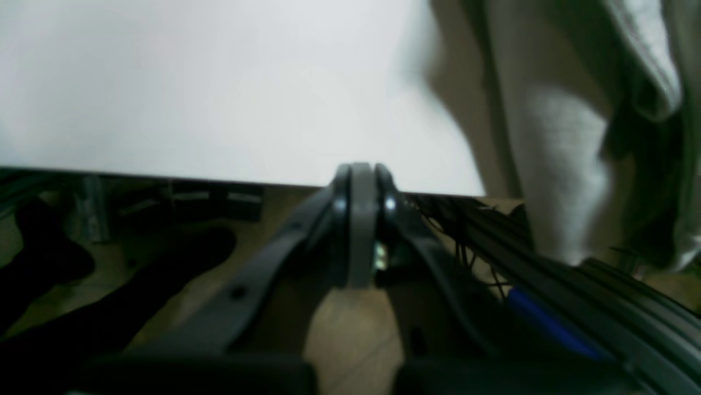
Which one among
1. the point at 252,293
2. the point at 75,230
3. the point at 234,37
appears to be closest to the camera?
the point at 252,293

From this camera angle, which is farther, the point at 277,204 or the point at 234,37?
the point at 277,204

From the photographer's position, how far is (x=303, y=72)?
11.3cm

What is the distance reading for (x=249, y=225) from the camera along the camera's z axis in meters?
0.894

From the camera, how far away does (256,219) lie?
0.854 metres

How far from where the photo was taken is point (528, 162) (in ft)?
0.381

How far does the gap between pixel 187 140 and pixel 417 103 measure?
0.301 feet

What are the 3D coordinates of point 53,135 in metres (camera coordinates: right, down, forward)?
(-0.110, -0.023, 0.106)

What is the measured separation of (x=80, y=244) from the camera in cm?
78.6

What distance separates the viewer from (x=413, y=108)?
122 mm

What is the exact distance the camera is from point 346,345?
1056mm

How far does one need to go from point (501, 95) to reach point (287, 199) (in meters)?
0.819

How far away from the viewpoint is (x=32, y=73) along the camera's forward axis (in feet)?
0.326

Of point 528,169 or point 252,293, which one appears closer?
point 252,293

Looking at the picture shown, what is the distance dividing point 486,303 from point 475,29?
0.106 metres

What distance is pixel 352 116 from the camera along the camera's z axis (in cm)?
12.0

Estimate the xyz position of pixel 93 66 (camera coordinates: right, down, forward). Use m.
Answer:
(-0.091, -0.046, 0.102)

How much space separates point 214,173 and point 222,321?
3.05 inches

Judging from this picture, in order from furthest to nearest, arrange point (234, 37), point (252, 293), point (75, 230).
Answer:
point (75, 230)
point (234, 37)
point (252, 293)

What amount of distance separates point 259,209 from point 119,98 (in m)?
0.765

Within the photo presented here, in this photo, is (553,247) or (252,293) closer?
(252,293)

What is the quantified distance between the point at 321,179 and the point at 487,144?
0.245 ft

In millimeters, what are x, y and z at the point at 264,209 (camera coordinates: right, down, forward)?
(-272, 26, 885)
